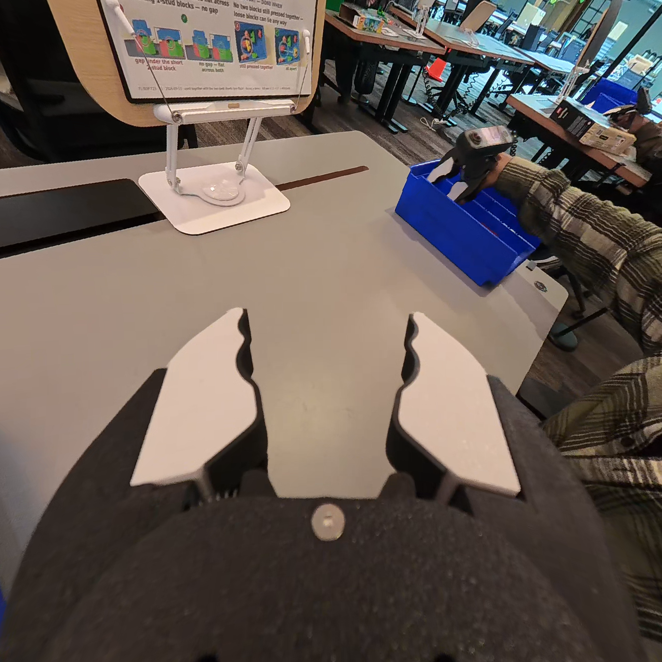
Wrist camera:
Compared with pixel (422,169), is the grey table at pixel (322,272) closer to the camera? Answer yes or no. yes
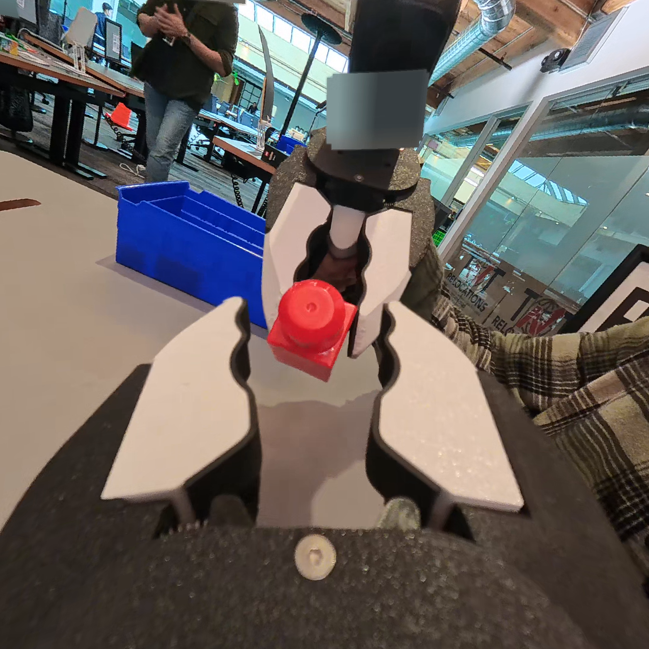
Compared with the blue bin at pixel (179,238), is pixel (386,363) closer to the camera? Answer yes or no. yes
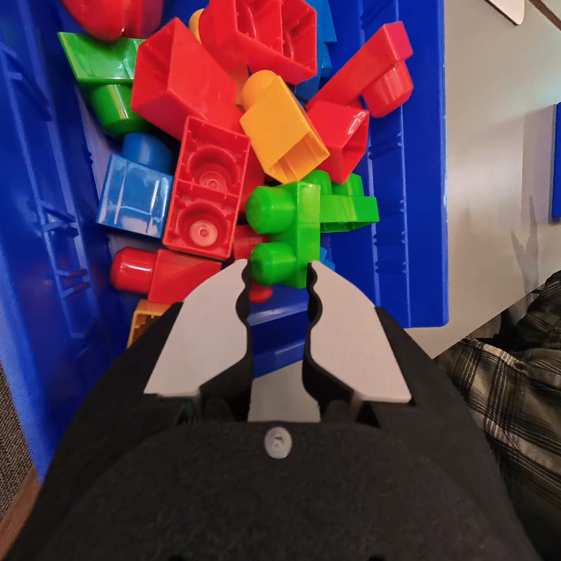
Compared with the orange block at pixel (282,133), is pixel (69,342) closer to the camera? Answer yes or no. yes
